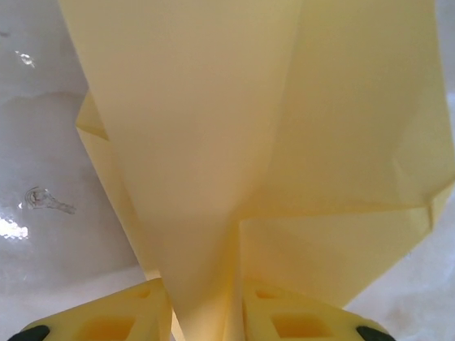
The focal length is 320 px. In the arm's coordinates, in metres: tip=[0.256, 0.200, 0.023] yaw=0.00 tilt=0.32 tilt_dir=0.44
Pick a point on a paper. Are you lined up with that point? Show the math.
Paper: at (324, 176)
Going straight down, the gripper lands at: (197, 277)
Offset right in the picture: about 0.056 m
Offset up in the picture: about 0.023 m
Picture right, in the arm's axes = (cos(yaw), sin(yaw)) = (cos(0.00), sin(0.00)) = (1.000, 0.000)
Picture up, in the arm's axes = (-sin(yaw), cos(yaw)) = (0.000, 1.000)
Move = offset right * picture right + offset up * picture up = 0.056 * (1.000, 0.000) + 0.023 * (0.000, 1.000) = (0.056, 0.023) m
Goal = tip + move = (0.256, 0.200) + (0.056, 0.023) = (0.312, 0.223) m
Distance to move = sqrt(0.056^2 + 0.023^2) = 0.061 m
Lined up (within 0.02 m)? 0.061 >= 0.02, so no
